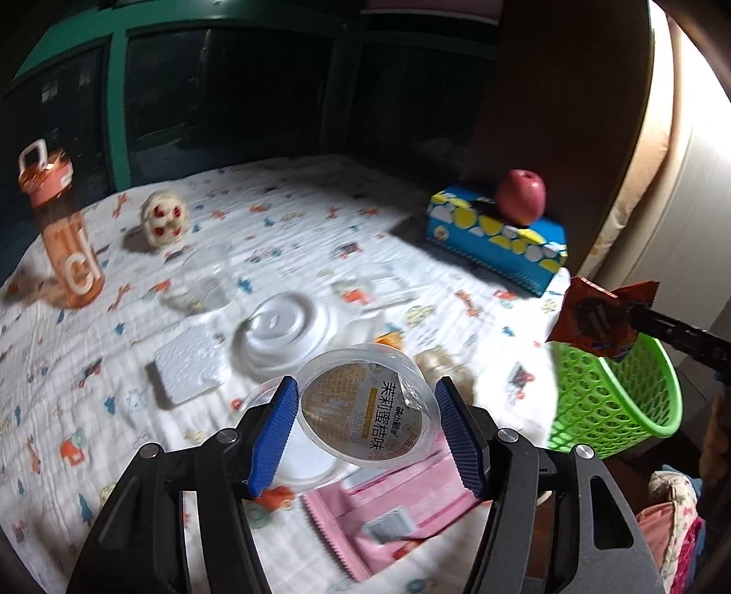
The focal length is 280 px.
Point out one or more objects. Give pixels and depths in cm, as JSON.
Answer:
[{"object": "patterned cloth", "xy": [293, 220], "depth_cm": 45.1}]

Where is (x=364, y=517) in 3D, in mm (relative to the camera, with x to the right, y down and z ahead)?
(0, 138, 151)

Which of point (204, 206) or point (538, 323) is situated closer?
point (538, 323)

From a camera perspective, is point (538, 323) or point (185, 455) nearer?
point (185, 455)

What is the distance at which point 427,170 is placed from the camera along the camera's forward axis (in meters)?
0.683

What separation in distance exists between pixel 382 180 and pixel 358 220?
10.27 inches

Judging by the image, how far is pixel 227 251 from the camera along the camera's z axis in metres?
0.364

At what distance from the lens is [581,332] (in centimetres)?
16.7

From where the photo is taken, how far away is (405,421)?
117mm

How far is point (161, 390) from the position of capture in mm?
202

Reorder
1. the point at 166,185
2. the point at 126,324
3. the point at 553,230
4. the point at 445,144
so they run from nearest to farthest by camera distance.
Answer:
the point at 126,324 → the point at 553,230 → the point at 166,185 → the point at 445,144

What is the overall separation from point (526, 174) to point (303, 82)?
63.1 cm

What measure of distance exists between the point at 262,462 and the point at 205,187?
24.82 inches

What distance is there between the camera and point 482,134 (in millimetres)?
435

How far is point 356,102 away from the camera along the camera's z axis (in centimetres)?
69.1

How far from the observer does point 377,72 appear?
1.951ft

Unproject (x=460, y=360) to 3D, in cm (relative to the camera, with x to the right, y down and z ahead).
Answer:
(10.1, 5.2, 28.2)

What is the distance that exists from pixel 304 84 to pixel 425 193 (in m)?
0.465
